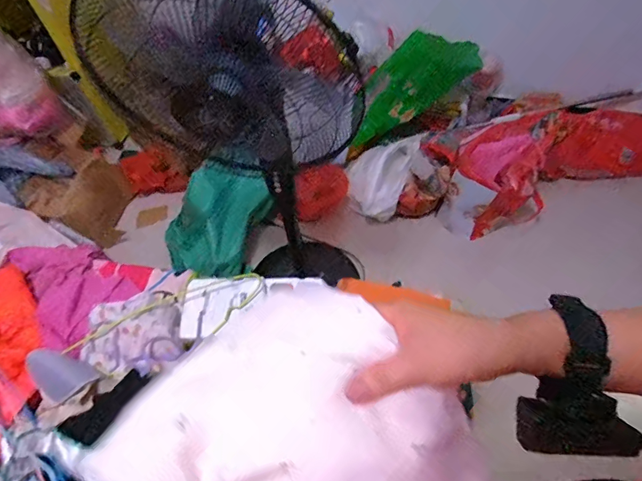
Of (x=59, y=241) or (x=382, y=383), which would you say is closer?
(x=382, y=383)

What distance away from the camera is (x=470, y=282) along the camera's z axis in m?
1.477

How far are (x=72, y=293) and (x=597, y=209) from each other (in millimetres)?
1393

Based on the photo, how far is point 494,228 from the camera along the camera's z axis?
51.81 inches

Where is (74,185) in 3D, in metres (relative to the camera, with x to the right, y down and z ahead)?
(-0.806, -0.183, 1.396)

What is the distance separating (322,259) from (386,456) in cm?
101.5

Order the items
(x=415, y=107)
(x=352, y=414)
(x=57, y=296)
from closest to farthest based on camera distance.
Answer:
1. (x=352, y=414)
2. (x=57, y=296)
3. (x=415, y=107)

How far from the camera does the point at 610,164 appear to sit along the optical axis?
4.069ft

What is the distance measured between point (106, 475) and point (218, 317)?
1.917ft

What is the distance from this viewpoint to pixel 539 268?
1.364 meters

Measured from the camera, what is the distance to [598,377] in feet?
0.902

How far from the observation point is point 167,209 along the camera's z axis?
5.035 feet

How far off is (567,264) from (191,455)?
1.370 m

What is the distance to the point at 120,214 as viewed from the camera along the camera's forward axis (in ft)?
4.926

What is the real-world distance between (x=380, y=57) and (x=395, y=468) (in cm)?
136.5

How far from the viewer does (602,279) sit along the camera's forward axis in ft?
4.245

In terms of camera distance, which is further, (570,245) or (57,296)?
(570,245)

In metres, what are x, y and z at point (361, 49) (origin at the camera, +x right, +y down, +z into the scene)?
(0.139, -0.648, 1.403)

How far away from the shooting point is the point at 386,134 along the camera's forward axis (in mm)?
1409

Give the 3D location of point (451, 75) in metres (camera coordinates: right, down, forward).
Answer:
(0.400, -0.504, 1.257)

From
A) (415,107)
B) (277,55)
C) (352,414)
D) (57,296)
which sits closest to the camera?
(352,414)

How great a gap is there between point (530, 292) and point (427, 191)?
0.516 metres
